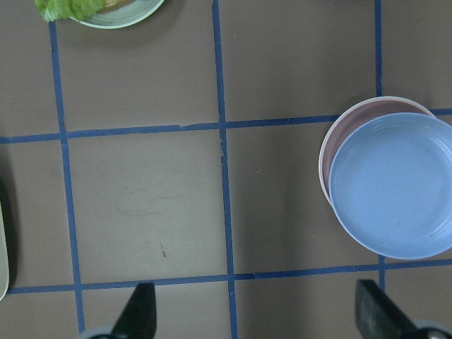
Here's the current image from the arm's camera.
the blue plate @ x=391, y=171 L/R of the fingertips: Right.
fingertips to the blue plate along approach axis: 35 cm.
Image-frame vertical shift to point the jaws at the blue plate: Up.
